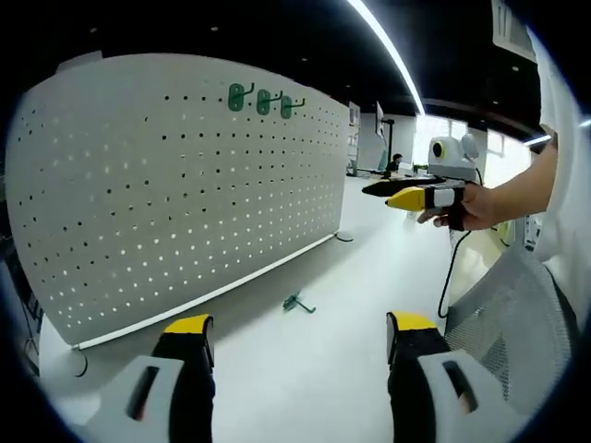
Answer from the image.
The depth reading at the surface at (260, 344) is 224 mm.
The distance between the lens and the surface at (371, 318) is 273 mm.
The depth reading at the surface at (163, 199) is 201 mm.
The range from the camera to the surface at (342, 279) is 377 mm.
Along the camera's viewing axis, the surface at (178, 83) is 159 mm out.
